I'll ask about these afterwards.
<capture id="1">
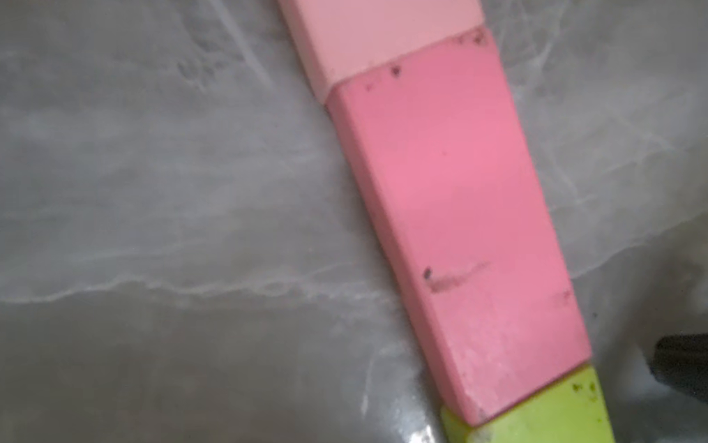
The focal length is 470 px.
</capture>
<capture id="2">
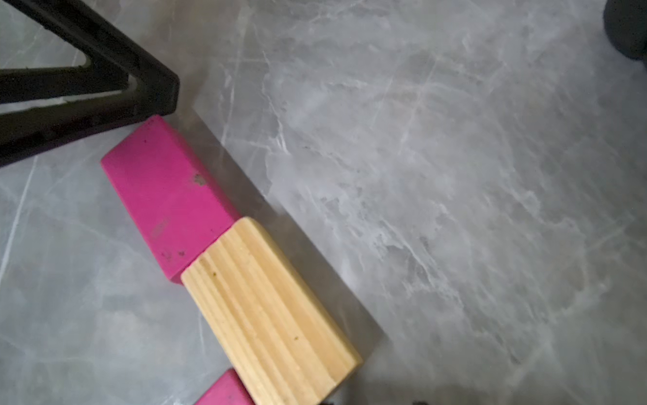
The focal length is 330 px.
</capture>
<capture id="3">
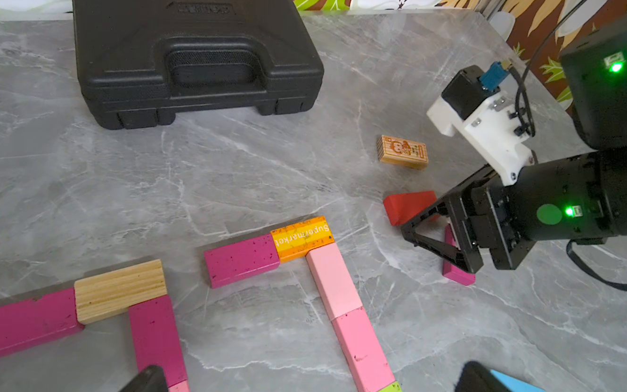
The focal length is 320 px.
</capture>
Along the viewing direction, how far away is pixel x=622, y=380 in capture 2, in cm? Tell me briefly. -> The scene depth at pixel x=622, y=380 in capture 2 is 7.9 centimeters.
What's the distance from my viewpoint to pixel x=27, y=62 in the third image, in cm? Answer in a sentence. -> The estimated depth of pixel x=27, y=62 in the third image from the camera is 32.7 centimeters.
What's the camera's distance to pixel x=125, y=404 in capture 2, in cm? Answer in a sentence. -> The camera sees pixel x=125, y=404 in capture 2 at a depth of 11.9 centimeters.
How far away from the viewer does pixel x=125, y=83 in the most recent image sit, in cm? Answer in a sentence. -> From the lens, pixel x=125, y=83 in the most recent image is about 27.4 centimeters away.
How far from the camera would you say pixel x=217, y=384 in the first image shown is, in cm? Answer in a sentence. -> Relative to the camera, pixel x=217, y=384 in the first image shown sits at a depth of 8.7 centimeters.
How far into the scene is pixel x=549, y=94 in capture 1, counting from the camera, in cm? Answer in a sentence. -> By my estimate, pixel x=549, y=94 in capture 1 is 10.0 centimeters from the camera.
